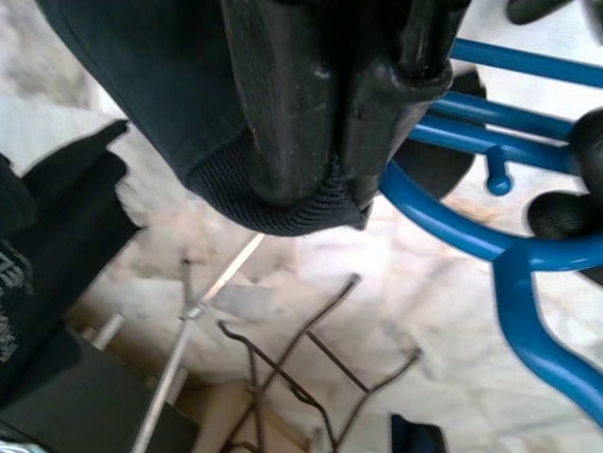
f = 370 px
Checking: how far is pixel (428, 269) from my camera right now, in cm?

111.2

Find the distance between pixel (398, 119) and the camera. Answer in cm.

6.2

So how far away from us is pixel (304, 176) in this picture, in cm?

7.2

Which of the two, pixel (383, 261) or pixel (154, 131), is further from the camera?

pixel (383, 261)

